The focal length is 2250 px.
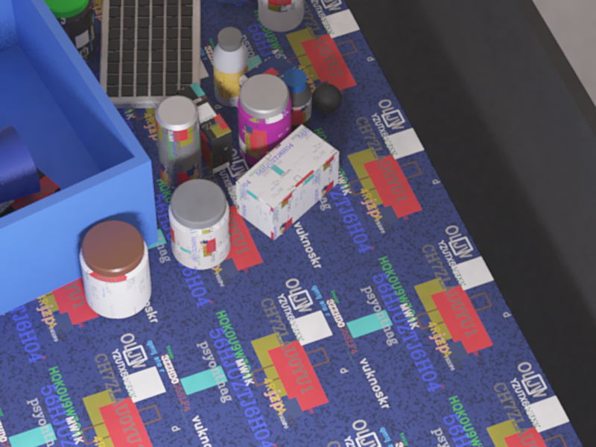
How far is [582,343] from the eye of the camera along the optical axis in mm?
2928

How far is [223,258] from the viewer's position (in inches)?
109.07

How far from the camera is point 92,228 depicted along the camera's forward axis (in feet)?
8.80

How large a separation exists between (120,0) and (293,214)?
417mm

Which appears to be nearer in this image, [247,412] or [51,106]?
[247,412]

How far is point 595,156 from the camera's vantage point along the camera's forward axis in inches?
104.94

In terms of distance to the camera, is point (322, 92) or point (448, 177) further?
point (448, 177)

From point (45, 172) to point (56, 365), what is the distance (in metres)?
0.28

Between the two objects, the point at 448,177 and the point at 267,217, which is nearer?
the point at 267,217

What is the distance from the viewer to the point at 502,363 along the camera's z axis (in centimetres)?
269.8

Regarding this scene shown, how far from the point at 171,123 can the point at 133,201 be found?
0.358 feet

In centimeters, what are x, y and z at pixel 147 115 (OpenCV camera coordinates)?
(-19.4, -14.0, 291.0)

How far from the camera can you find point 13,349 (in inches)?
106.65

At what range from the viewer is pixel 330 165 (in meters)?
2.80

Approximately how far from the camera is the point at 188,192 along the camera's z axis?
271.7 cm

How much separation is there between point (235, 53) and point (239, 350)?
391mm

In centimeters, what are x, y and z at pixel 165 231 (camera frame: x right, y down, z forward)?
(-16.5, 1.0, 280.7)
